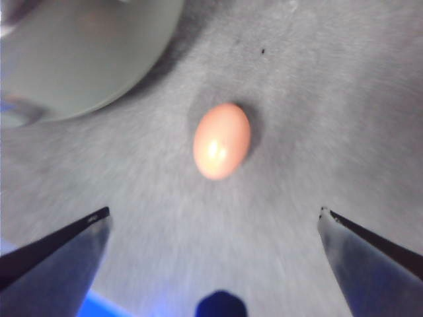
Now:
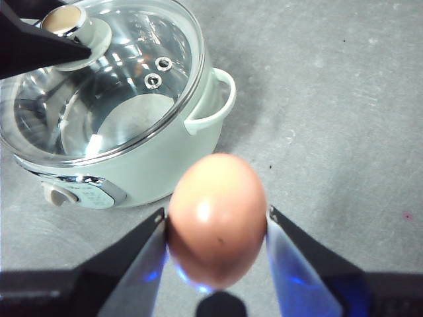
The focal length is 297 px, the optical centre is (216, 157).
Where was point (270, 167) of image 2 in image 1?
[263, 52]
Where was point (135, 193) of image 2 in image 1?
[57, 104]
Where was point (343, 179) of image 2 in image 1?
[369, 67]
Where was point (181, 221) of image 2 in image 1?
moved
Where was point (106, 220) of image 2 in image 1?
[39, 136]
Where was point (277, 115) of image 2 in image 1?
out of view
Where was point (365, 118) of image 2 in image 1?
out of view
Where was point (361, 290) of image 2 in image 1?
on the gripper
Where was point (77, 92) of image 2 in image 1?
out of view
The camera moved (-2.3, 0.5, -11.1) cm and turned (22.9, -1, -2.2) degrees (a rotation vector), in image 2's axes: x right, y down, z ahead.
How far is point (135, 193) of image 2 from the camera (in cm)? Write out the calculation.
Same point in image 1: (57, 104)
Lens distortion: small
With the camera's turn undone = (57, 104) rotated by (-22.9, 1, 2.2) degrees = (63, 218)
Parallax in x = 63 - 135 = -72 px
Pixels from centre = 63 - 216 = -153 px
Depth = (focal length · move right - pixels from centre · move ahead) / parallax = (297 · (-2.3) - (-153) · (-11.1)) / (-72) = (-683.1 - 1698.3) / (-72) = -2381.4 / (-72) = 33.1 cm
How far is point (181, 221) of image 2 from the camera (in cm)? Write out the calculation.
Same point in image 1: it moved, so can't triangulate
Depth by eye ≈ 11.3 cm
